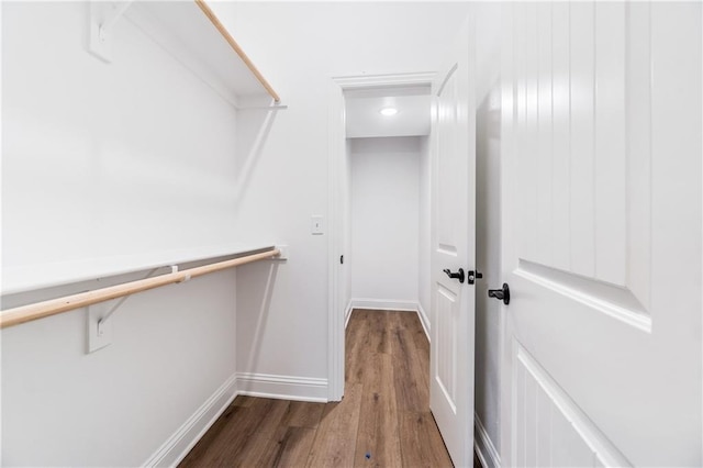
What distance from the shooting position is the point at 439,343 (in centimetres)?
157

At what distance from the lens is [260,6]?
5.89 ft

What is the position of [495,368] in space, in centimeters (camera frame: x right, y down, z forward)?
(63, 59, 123)

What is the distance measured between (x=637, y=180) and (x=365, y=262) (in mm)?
3516

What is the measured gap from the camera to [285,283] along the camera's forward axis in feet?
5.99

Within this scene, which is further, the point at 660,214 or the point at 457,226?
the point at 457,226

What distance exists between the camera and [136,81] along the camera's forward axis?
3.53 feet

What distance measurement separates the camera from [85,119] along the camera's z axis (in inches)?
34.9

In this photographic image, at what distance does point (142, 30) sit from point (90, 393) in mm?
1319

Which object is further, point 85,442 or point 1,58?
point 85,442

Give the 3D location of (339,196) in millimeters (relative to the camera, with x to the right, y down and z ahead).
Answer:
(-74, -245, 1811)

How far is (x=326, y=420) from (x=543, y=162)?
1.66m

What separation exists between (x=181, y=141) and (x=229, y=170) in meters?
0.44

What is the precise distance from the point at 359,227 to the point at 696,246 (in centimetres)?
358

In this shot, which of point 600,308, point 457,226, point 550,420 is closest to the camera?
point 600,308

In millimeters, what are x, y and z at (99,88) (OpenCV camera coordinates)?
(-836, -482, 930)

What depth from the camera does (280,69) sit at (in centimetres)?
180

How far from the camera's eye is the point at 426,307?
122 inches

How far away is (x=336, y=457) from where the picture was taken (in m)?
1.34

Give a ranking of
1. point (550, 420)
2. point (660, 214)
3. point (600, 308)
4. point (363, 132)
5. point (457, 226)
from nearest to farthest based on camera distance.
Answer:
point (660, 214) → point (600, 308) → point (550, 420) → point (457, 226) → point (363, 132)

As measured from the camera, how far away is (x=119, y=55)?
1.00 m

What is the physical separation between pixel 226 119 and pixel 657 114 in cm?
187

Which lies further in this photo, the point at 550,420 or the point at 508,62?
the point at 508,62
